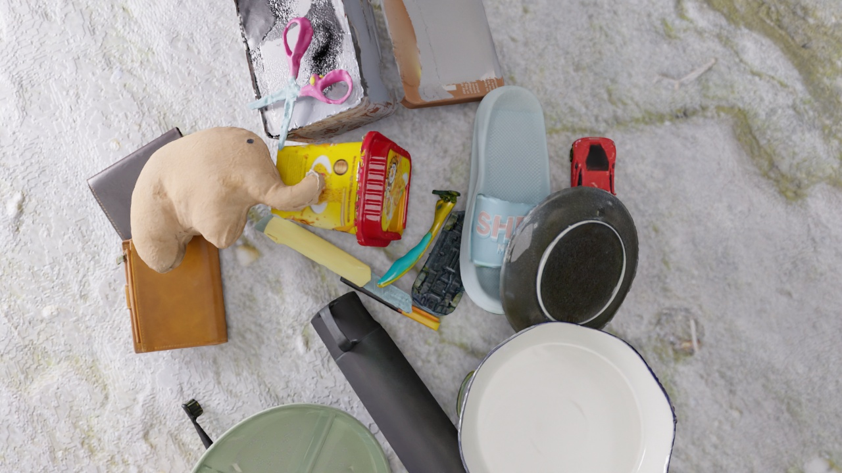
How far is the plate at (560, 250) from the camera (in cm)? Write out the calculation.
Edges: (580, 185), (580, 325)
Real span parallel to the image plane ≈ 14.4 cm
Apparent span = 325 - 185 = 140 px
Focal length ≈ 600 px
Depth = focal length × real span / apparent span = 600 × 14.4 / 140 = 61.7 cm
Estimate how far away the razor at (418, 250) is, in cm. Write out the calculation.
Edges: (445, 190), (386, 286)
Real span parallel to the image plane ≈ 12.2 cm
Apparent span = √((445 - 386)² + (286 - 190)²) = 113 px
Depth = focal length × real span / apparent span = 600 × 12.2 / 113 = 64.8 cm
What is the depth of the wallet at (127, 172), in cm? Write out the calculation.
Edges: (90, 190), (182, 134)
Real span parallel to the image plane ≈ 12.4 cm
Apparent span = √((182 - 90)² + (190 - 134)²) = 108 px
Depth = focal length × real span / apparent span = 600 × 12.4 / 108 = 68.9 cm
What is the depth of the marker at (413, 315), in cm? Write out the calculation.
Edges: (339, 277), (439, 326)
Real span parallel to the image plane ≈ 12.5 cm
Apparent span = √((439 - 339)² + (326 - 277)²) = 111 px
Depth = focal length × real span / apparent span = 600 × 12.5 / 111 = 67.6 cm
